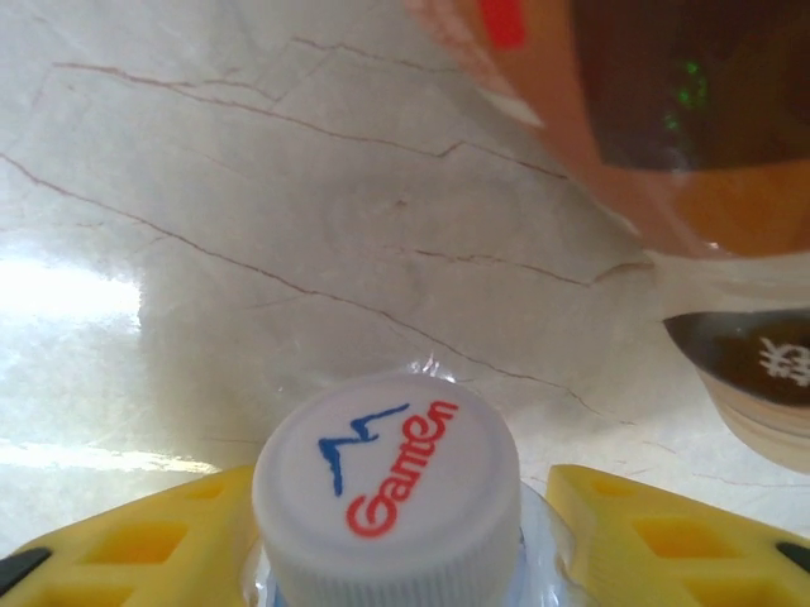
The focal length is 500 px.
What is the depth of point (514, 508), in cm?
6.8
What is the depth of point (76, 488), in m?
0.090
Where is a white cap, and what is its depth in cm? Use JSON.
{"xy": [386, 483], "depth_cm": 6.7}
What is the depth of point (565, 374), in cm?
9.3
